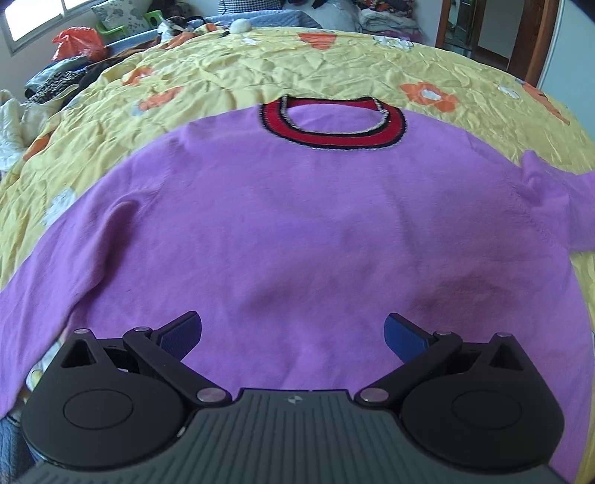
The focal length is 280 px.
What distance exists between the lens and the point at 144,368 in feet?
0.240

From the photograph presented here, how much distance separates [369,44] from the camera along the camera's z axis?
48.7 centimetres

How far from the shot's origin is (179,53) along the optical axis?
501 millimetres

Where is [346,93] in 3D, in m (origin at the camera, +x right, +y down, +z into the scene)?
(0.073, -0.217, 0.342)

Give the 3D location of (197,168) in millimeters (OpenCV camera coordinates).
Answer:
(-99, -82, 264)

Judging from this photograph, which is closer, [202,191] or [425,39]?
[202,191]

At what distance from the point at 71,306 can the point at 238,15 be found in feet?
3.458

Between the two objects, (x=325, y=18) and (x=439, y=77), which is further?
(x=325, y=18)

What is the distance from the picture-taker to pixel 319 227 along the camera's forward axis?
0.716ft

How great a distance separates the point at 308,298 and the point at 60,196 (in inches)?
13.80

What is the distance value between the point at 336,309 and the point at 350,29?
1.934 meters

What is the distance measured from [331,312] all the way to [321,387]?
1.98 inches

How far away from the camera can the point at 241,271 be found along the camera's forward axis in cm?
20.1

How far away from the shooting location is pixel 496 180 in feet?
0.755

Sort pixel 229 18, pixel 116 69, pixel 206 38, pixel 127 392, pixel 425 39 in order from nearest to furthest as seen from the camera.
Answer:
pixel 127 392, pixel 116 69, pixel 206 38, pixel 229 18, pixel 425 39

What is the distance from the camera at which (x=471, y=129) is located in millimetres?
296

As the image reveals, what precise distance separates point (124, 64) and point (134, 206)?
22.45 inches

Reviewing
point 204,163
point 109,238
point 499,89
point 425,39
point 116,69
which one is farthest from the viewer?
point 425,39

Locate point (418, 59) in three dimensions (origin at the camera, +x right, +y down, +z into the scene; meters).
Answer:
(0.263, -0.399, 0.442)

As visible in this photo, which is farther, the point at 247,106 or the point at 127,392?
the point at 247,106

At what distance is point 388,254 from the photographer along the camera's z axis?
0.202 metres

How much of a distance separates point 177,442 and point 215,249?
0.180m

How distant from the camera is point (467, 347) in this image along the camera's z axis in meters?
0.081
